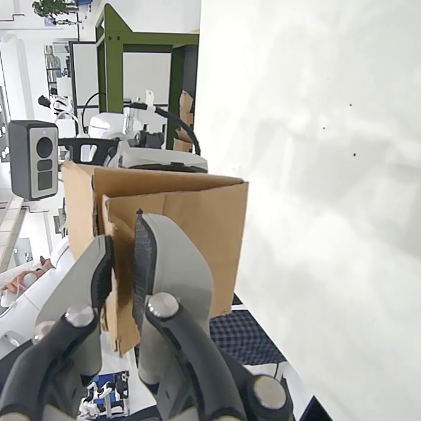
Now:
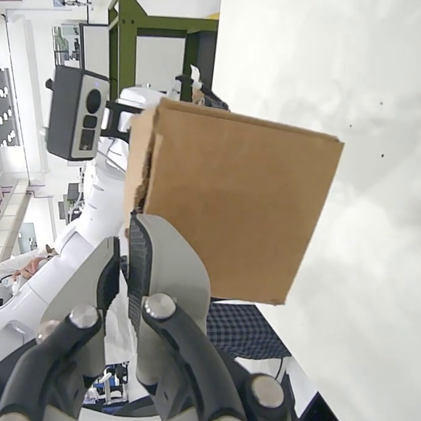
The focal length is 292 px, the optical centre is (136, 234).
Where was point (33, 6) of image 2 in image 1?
[25, 26]
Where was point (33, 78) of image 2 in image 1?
[26, 95]
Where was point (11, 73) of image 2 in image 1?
[4, 91]
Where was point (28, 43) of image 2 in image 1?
[20, 61]
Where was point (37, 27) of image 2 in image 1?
[29, 46]
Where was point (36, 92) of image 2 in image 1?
[30, 108]
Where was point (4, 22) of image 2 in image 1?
out of view
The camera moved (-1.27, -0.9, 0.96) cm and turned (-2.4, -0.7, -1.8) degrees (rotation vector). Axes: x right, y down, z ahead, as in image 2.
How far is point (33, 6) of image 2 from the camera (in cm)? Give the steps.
Match in image 1: (25, 26)
Lens distortion: too large to triangulate
Estimated depth ≈ 539.3 cm
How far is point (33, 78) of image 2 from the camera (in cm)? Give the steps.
Match in image 1: (26, 95)
Lens distortion: small
Corrected for the turn = (26, 95) rotated by (2.4, 0.7, 1.8) degrees = (32, 77)
Parallax in x = 32 - 33 = -1 px, too small to triangulate
Estimated depth ≈ 591.7 cm
